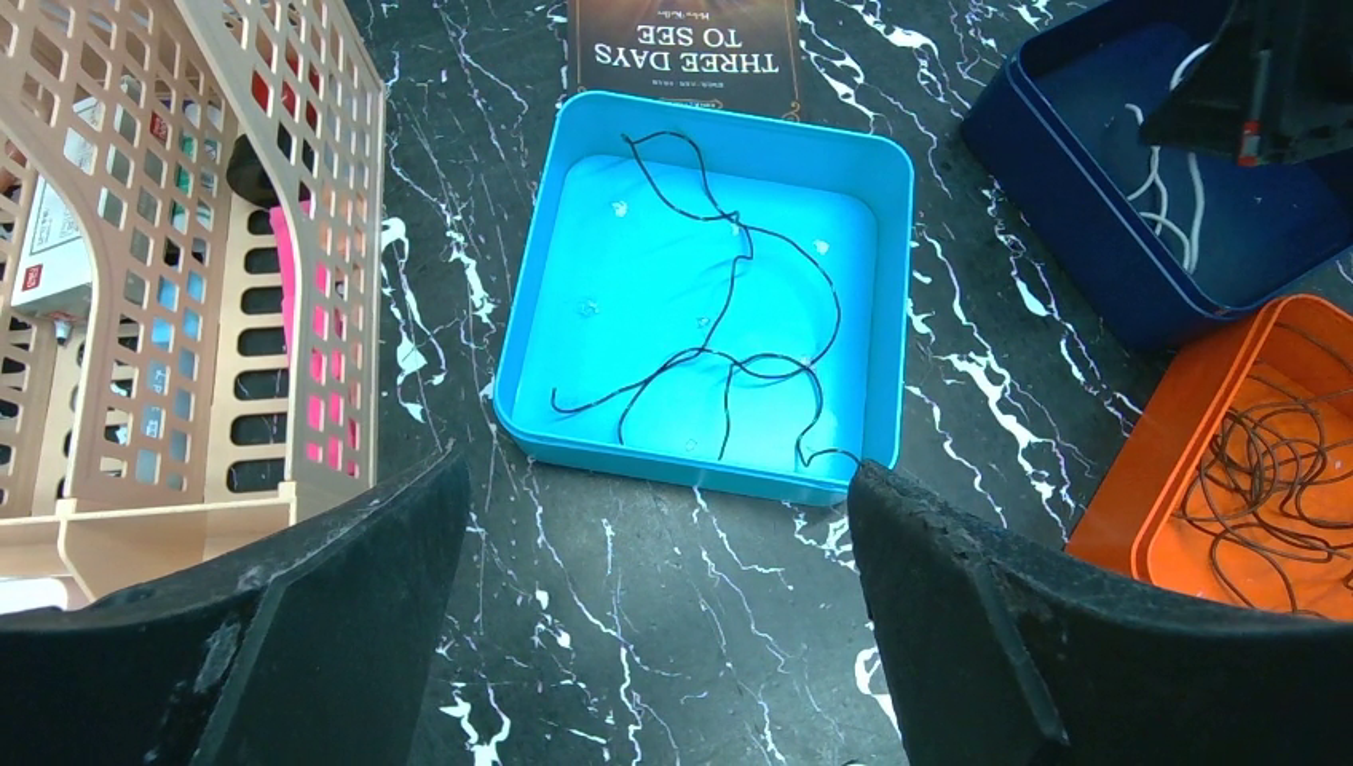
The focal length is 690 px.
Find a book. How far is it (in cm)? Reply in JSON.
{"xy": [693, 51], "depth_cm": 41.8}
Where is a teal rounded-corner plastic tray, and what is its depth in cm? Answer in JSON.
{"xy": [623, 283], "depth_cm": 38.1}
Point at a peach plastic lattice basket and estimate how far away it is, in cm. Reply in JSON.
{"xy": [133, 406], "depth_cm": 29.0}
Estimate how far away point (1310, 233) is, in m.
0.41
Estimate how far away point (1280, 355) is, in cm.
37.2
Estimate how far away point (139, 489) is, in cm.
29.0
